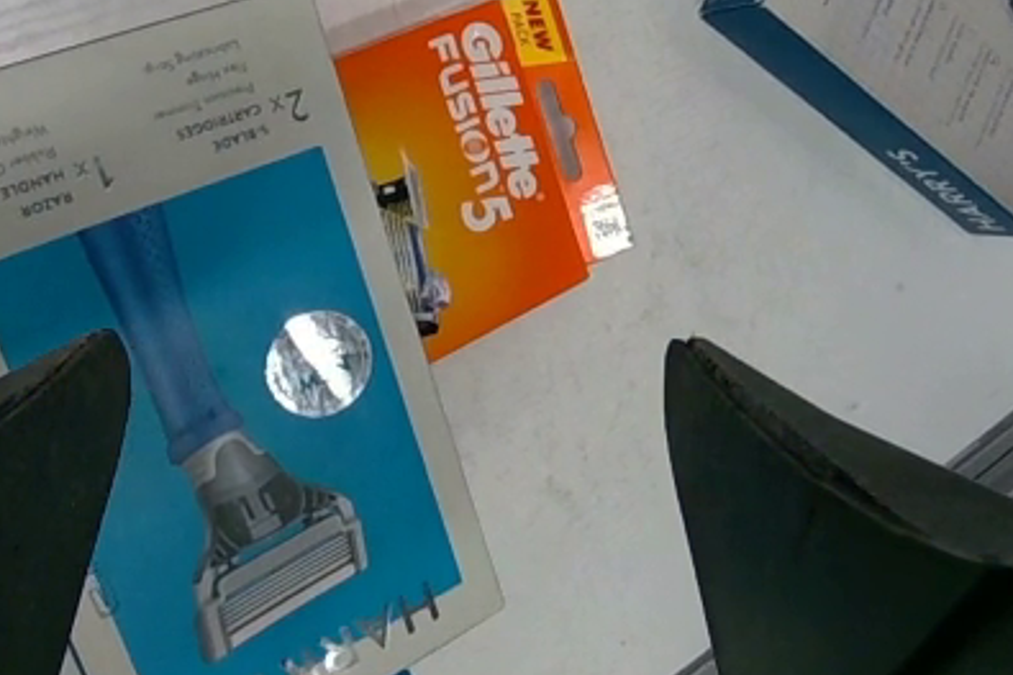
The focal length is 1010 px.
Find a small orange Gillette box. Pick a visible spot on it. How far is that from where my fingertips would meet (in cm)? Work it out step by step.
Where the fingertips would meet: pixel (399, 353), depth ≈ 14.9 cm
Small orange Gillette box: pixel (457, 96), depth ≈ 31.7 cm
Ahead = object depth - fingertip depth = 31.7 - 14.9 = 16.8 cm
Right of the fingertips ≈ 1.3 cm
Down from the fingertips ≈ -6.1 cm
Distance = √(ahead² + right² + down²) = √(16.8² + 1.3² + (-6.1)²) = 17.9 cm
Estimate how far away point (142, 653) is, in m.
0.25
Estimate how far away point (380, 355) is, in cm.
27.2
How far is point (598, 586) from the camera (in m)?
0.39
